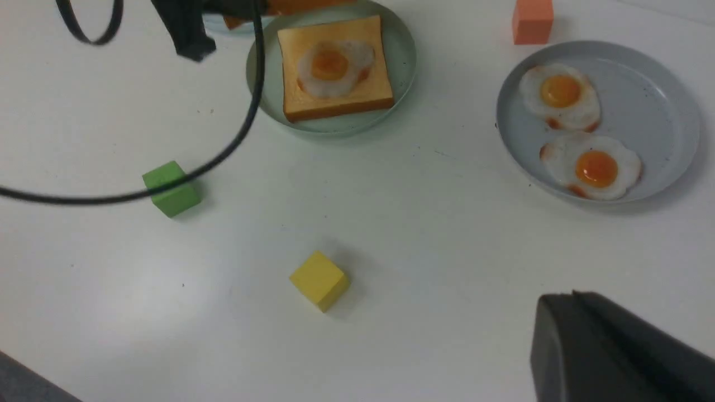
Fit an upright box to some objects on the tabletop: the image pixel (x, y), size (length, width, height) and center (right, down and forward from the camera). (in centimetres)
- yellow cube: [318, 279], [3.8, 3.6, 3.6], [-3.2, 7.4, 44.6] cm
- gray plate: [645, 107], [18.4, 16.9, 1.7], [23.5, -8.4, 50.3] cm

